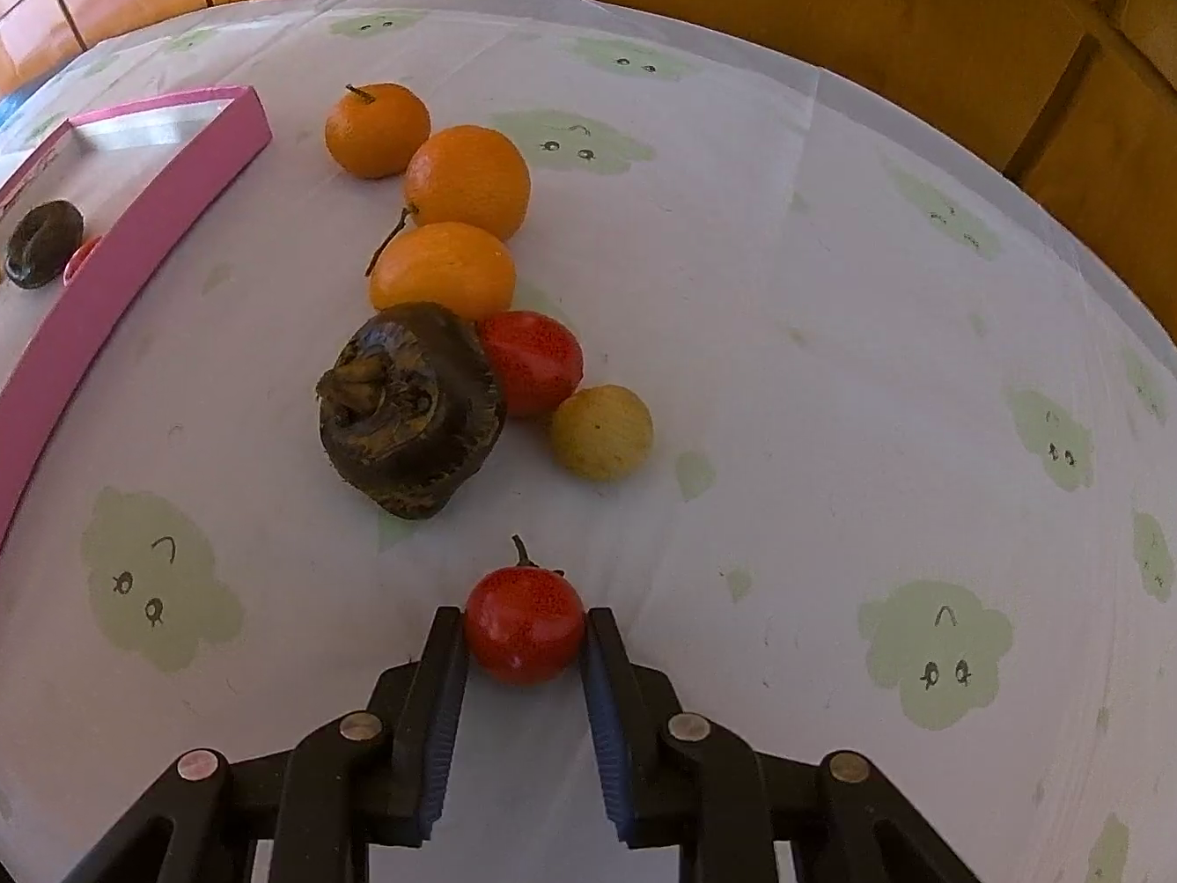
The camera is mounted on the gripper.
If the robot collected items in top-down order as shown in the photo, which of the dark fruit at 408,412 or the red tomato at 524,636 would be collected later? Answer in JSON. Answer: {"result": "the red tomato"}
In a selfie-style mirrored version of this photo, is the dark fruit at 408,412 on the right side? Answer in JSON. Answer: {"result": "yes"}
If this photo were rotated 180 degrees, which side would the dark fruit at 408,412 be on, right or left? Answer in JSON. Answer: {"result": "right"}
